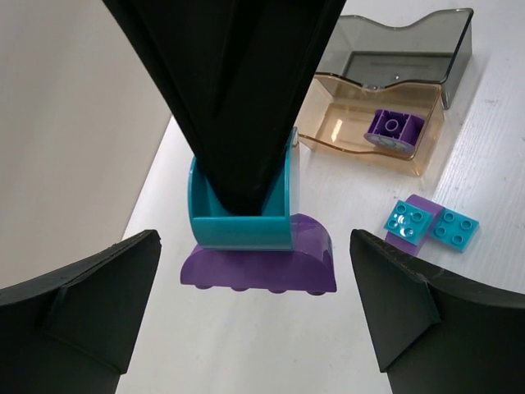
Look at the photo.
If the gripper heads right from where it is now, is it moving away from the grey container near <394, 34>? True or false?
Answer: false
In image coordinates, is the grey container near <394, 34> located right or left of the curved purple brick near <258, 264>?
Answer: right
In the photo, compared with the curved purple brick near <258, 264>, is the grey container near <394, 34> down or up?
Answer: up
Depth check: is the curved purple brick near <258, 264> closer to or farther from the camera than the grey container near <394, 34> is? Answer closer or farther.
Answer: closer
